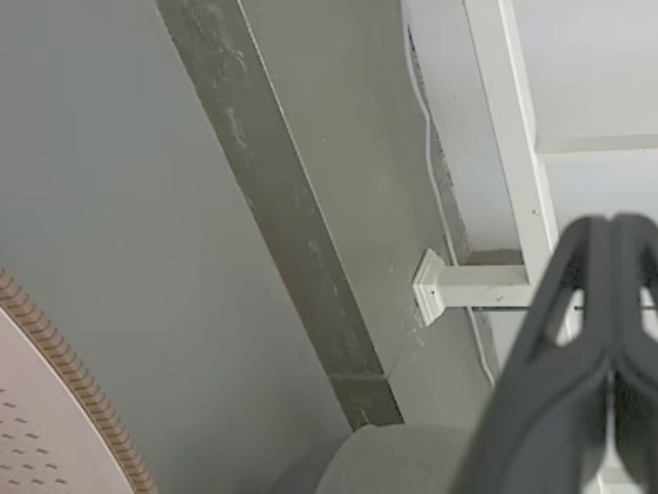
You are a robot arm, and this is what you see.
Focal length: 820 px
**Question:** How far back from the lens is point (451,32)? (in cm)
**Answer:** 104.4 centimeters

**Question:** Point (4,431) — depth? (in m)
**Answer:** 0.526 meters

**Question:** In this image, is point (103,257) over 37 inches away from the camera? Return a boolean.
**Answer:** false

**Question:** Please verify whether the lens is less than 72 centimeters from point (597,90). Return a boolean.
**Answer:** false

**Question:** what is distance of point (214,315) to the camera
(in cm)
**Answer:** 82.0 centimeters

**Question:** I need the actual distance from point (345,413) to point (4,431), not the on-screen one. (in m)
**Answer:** 0.549 meters

